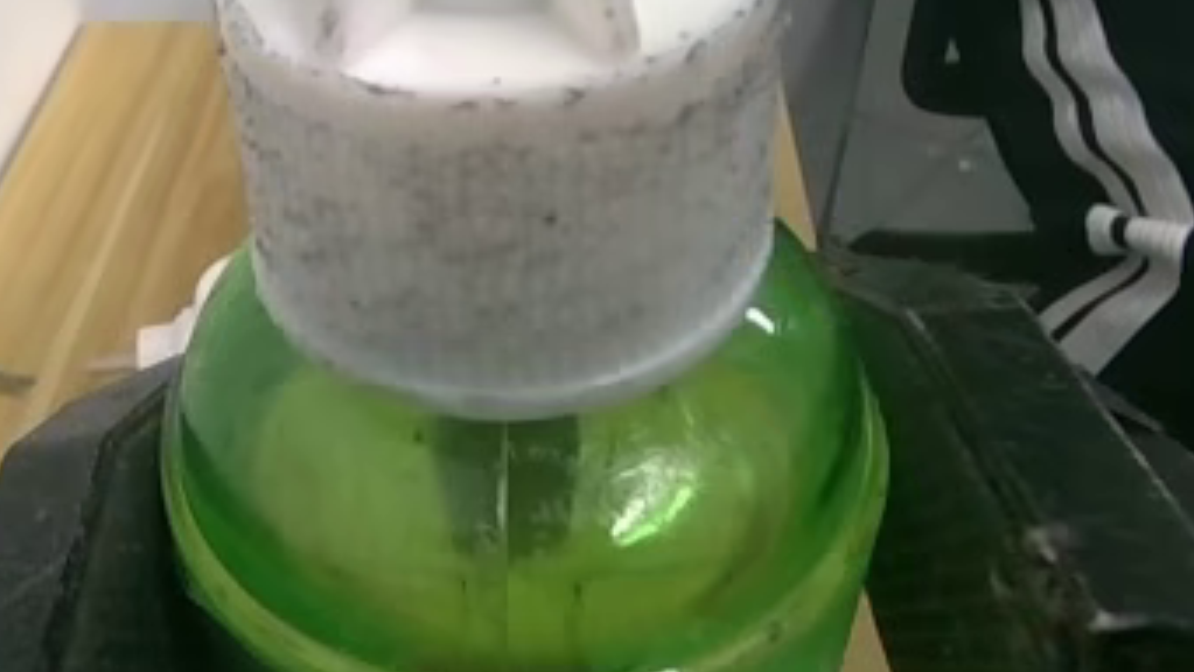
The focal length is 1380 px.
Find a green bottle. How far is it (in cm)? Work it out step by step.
Position in the image: (530, 656)
Edges: (194, 591), (862, 565)
Apparent size = √((862 − 194)² + (591 − 565)²) = 669 px
True size ≈ 3.6 cm
Depth = focal length × true size ÷ apparent size = 1380 × 3.6 ÷ 669 = 7.4 cm
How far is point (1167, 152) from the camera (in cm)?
77.8
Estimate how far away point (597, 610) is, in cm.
6.8
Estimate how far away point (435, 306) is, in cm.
6.1
